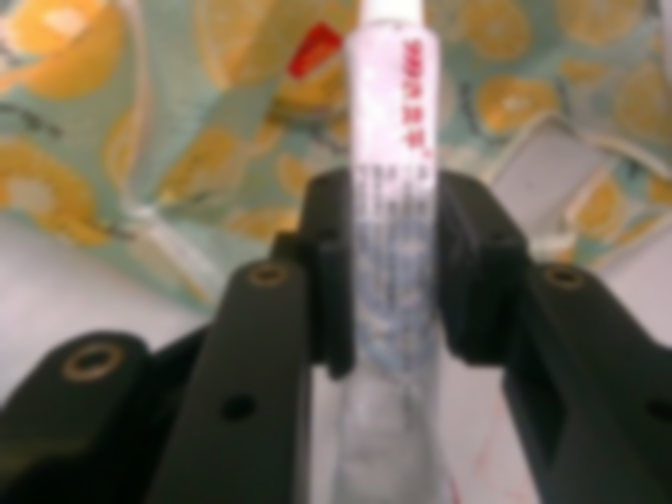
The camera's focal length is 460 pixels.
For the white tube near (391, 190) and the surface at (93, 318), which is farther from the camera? The surface at (93, 318)
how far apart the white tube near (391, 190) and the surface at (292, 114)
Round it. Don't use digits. Fourteen centimetres
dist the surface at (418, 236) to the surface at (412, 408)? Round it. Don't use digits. Four centimetres
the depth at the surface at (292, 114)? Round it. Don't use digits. Twenty-two centimetres
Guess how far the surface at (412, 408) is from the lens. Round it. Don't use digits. Nine centimetres
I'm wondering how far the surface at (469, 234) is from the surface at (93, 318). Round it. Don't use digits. Seventeen centimetres
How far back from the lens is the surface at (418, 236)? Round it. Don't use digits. Ten centimetres
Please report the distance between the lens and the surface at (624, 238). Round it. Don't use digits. Twenty-four centimetres
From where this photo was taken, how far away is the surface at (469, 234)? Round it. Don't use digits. Eight centimetres
